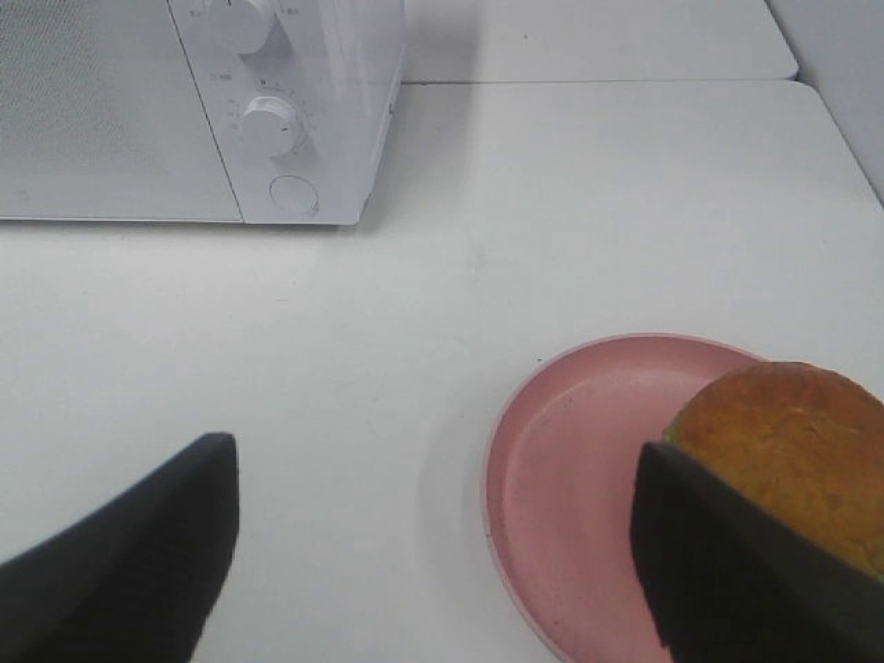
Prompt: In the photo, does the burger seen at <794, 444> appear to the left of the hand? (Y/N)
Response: N.

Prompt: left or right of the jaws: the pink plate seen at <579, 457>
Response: Right.

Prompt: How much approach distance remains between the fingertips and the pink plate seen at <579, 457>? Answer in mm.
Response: About 231 millimetres.

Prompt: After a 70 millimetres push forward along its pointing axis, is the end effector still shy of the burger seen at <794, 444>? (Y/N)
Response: Y.

